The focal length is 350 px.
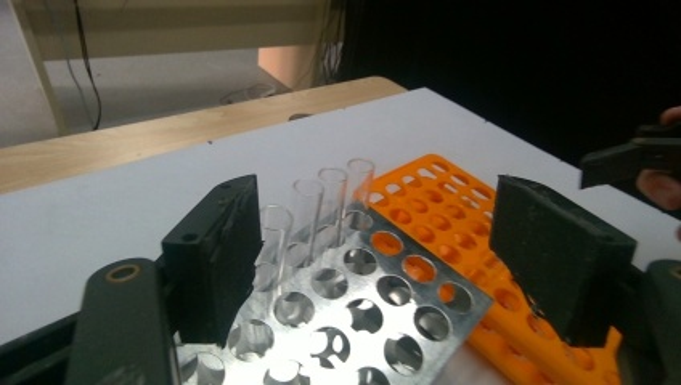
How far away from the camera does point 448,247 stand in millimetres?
245

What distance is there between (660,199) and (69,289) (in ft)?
1.30

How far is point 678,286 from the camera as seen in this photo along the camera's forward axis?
0.06 metres

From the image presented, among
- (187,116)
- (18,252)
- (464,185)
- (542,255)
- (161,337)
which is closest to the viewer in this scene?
(161,337)

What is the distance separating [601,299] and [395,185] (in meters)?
0.23

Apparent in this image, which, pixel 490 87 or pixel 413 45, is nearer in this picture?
pixel 490 87

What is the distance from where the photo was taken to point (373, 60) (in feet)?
4.71

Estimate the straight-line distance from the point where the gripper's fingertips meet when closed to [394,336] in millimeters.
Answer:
75

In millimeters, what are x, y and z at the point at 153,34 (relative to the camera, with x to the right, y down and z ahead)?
(-719, -613, 1341)

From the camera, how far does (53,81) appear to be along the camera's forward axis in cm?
130.7

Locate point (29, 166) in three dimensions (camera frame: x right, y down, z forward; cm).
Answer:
(-29.2, -2.4, 32.6)

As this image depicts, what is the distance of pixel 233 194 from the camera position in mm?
83

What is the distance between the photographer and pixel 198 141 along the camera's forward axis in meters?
0.41

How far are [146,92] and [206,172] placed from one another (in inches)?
69.09

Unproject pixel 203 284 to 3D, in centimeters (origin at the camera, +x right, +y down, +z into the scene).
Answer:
(-2.6, 1.8, 6.6)

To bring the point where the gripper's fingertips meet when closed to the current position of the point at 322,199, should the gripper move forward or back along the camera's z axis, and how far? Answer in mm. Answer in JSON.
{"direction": "forward", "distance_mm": 57}

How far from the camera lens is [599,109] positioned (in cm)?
93.5

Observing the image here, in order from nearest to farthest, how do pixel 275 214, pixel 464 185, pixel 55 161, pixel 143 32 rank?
pixel 275 214 → pixel 464 185 → pixel 55 161 → pixel 143 32

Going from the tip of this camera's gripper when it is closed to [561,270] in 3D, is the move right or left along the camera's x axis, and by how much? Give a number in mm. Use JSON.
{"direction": "right", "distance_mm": 37}

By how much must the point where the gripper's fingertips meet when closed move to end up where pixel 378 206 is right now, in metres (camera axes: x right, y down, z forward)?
(0.019, 0.004, 0.151)

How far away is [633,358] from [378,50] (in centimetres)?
148.4

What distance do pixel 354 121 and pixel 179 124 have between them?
22.2 centimetres

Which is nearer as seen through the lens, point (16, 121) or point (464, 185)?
point (464, 185)

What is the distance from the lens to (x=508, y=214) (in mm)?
93

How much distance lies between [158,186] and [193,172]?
0.04 meters

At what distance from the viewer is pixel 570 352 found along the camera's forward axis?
0.20 metres

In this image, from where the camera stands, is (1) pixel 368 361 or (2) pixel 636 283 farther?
(1) pixel 368 361
